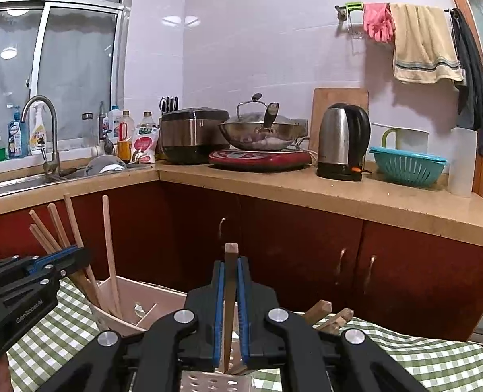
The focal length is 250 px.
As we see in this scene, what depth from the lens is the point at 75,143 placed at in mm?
1163

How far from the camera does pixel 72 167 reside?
102.7 centimetres

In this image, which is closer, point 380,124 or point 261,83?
point 380,124

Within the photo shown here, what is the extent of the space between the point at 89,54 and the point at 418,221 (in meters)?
1.782

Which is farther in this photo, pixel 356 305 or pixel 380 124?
pixel 380 124

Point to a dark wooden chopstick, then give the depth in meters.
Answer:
(230, 256), 0.114 meters

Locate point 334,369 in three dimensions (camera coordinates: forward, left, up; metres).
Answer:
(0.062, -0.031, -0.056)

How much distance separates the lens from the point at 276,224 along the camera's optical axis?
61.6 cm

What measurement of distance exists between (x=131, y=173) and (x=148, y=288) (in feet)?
2.136

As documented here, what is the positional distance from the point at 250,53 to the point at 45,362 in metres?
1.455

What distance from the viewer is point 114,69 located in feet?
4.151

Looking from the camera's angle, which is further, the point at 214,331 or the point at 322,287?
the point at 322,287

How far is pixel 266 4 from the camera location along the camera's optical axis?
105.3 cm

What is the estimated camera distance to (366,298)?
49.0cm

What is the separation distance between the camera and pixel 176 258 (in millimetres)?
935

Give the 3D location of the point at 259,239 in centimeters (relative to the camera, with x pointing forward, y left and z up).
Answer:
(65.7, -4.9, -11.5)

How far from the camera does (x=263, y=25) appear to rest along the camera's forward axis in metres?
1.099

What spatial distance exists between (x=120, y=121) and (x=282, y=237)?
1.007m
